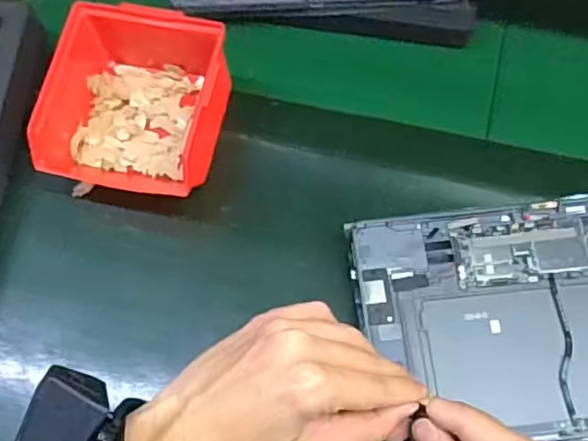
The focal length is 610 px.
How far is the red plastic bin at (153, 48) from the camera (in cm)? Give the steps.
Opposite edges: (155, 7), (110, 189)
Real span ≈ 14.7 cm
Span in the image = sqrt((155 - 110)^2 + (189 - 7)^2) = 187 px
Distance from the camera = focal length * real span / span in the image = 610 * 14.7 / 187 = 48.0 cm
